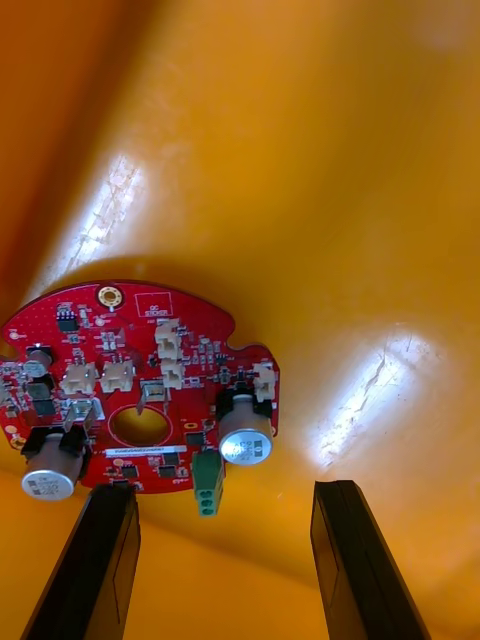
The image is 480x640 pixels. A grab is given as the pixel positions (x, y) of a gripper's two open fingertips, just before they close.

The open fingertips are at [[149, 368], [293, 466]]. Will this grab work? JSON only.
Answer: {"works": true}

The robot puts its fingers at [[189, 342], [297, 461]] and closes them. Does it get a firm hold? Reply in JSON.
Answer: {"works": true}

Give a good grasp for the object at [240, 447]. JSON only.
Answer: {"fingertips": [[210, 385], [278, 432]]}

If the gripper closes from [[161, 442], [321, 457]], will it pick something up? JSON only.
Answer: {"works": false, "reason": "slips"}

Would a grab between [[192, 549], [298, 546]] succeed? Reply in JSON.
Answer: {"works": false, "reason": "misses"}

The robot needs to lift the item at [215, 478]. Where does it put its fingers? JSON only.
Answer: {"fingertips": [[166, 479], [254, 470]]}

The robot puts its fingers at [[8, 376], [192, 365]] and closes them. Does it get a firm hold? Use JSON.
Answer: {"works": false, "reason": "blocked"}

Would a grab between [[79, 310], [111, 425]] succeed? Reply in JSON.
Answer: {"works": true}

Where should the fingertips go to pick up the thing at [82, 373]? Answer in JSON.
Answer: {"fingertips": [[90, 334], [110, 408]]}

